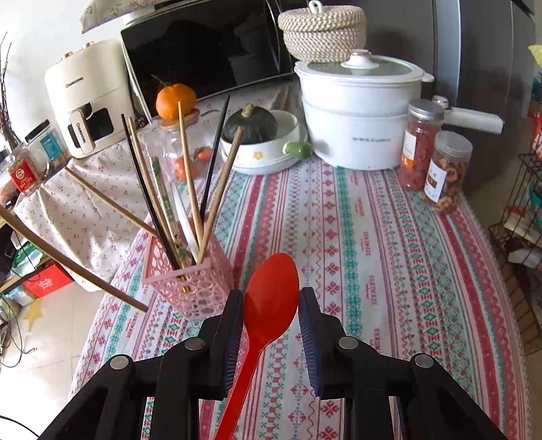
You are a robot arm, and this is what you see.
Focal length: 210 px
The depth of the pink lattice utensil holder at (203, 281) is 23.8cm.
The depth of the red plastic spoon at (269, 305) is 11.6cm.
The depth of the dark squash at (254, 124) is 42.3cm.
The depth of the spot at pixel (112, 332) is 28.5cm.
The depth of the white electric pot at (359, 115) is 34.1cm.
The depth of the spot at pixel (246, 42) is 48.5cm.
